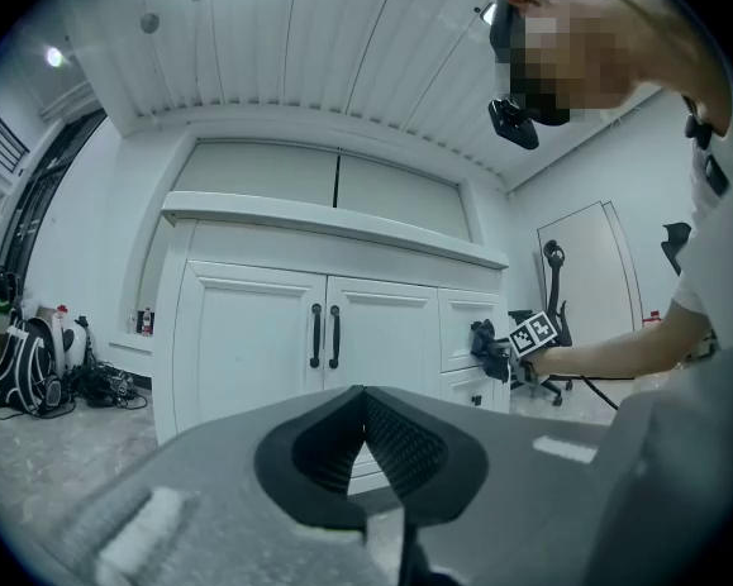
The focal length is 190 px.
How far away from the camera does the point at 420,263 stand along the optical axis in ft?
1.579

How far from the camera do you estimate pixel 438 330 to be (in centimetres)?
46.2

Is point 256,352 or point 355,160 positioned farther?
point 355,160

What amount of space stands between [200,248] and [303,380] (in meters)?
0.321

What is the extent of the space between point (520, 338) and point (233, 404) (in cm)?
59.5

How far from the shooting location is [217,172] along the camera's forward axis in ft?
4.539

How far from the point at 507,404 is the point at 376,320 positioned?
1.897 feet

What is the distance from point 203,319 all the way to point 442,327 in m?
0.524

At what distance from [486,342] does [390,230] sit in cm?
40.6

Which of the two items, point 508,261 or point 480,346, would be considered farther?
point 508,261

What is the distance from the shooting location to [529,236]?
7.498 ft

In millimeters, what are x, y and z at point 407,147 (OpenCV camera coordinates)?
(489, -1714, 1917)

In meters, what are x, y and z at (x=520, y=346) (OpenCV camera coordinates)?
(0.349, 0.119, 0.358)

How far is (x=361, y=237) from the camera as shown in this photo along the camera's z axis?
1.369 ft

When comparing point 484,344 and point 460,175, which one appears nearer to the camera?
point 484,344

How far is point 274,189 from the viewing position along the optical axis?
154.1cm

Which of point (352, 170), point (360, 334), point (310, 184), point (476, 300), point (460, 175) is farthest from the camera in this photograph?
point (460, 175)

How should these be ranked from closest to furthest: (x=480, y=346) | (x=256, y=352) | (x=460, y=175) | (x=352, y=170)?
(x=256, y=352)
(x=480, y=346)
(x=352, y=170)
(x=460, y=175)

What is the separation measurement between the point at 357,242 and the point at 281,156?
198.3 cm

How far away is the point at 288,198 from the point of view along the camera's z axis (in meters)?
1.569

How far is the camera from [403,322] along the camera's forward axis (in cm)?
42.9

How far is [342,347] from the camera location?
1.191 ft

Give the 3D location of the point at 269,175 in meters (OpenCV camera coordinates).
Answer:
(-0.932, -1.147, 1.550)
